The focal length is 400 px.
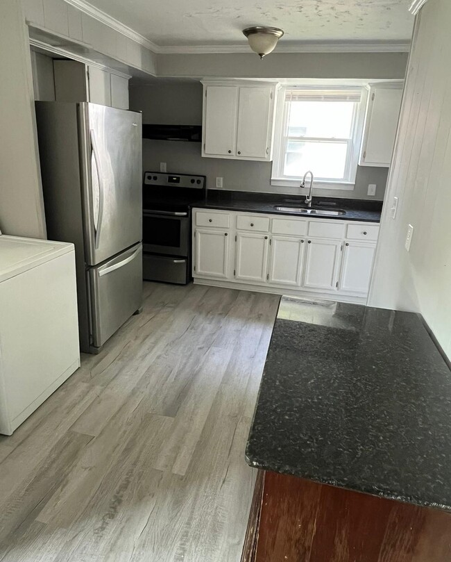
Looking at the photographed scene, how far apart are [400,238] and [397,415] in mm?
1220

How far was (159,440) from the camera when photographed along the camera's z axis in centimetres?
211

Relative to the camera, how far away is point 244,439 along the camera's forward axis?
213 cm

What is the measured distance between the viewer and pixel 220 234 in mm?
4113

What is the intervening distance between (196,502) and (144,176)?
3746 millimetres

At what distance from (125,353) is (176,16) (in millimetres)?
2414

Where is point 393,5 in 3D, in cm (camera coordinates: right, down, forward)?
(101, -165, 238)

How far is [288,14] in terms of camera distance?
8.73 feet

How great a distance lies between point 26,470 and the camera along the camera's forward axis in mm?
1864

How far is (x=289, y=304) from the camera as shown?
173 cm

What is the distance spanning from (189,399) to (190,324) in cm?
105

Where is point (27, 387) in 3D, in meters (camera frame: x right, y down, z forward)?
(-1.07, 0.58, 2.15)

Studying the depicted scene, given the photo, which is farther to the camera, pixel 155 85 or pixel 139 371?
pixel 155 85

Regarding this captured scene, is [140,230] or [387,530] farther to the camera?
[140,230]

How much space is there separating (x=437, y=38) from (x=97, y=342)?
264cm

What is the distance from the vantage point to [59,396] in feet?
7.90

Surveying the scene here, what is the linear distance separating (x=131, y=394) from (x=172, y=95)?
134 inches

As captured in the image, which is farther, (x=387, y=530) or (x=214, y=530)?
(x=214, y=530)

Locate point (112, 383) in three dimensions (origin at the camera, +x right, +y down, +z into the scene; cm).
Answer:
(-73, 66, 257)

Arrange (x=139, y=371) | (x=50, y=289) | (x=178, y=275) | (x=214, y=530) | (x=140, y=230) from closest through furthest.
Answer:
(x=214, y=530), (x=50, y=289), (x=139, y=371), (x=140, y=230), (x=178, y=275)

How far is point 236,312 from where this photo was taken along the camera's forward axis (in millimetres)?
3738

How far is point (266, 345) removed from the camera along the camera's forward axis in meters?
3.14

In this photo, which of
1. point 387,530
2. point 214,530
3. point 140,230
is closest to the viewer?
point 387,530
